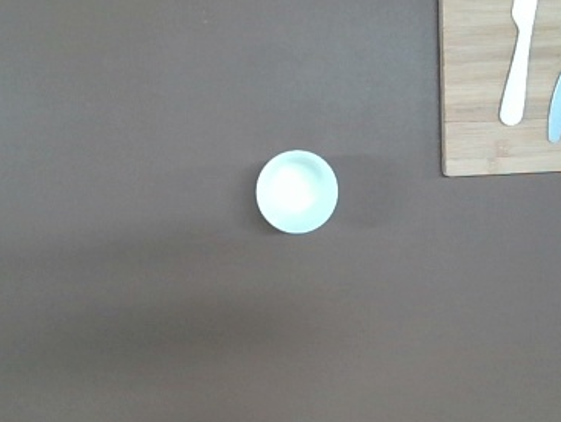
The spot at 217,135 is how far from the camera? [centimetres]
~63.1 cm
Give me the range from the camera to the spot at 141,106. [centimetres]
~63.1 cm
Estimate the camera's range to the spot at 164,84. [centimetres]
~62.8 cm
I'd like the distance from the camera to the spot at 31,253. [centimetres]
~65.6 cm
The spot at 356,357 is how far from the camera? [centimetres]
~65.1 cm
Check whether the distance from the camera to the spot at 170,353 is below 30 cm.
no
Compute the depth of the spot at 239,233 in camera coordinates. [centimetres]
~64.2 cm
